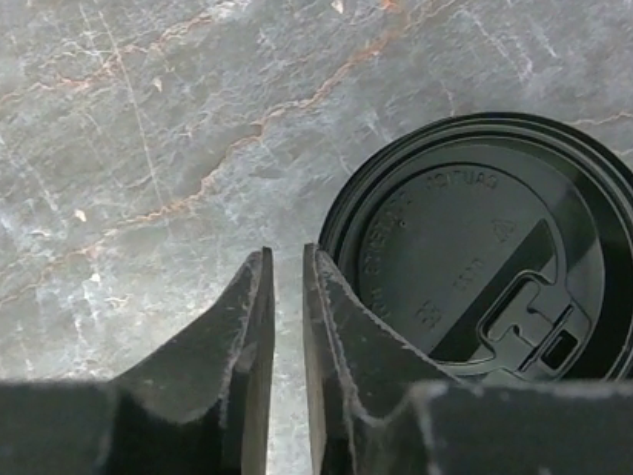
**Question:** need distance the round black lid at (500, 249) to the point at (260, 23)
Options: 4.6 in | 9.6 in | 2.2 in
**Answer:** 4.6 in

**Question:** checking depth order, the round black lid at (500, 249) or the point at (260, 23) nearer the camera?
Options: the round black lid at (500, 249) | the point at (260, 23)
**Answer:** the round black lid at (500, 249)

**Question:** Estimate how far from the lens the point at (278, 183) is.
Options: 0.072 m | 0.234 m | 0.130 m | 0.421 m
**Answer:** 0.234 m

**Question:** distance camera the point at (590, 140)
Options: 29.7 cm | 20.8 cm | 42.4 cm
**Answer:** 20.8 cm

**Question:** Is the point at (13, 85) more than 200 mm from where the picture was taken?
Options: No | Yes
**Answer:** Yes

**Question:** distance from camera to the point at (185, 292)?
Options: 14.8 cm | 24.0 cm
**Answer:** 24.0 cm

